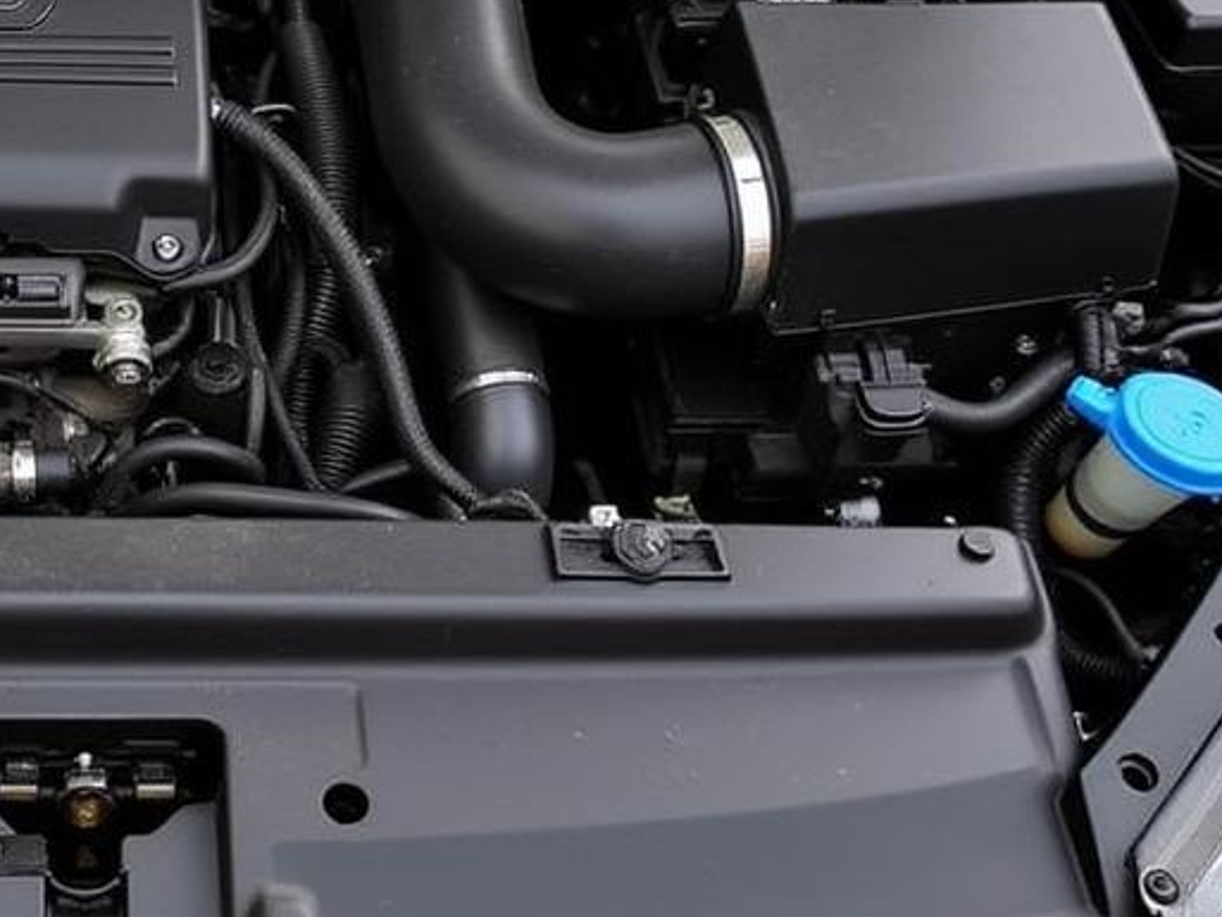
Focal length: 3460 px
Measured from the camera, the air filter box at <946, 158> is 170 centimeters away.
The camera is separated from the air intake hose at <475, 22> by 178 centimeters.
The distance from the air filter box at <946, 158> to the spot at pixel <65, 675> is 52 centimeters.
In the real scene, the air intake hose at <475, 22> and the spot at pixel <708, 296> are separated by 19 centimeters, point to point.
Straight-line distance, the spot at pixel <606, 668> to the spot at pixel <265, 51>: 52 centimeters.
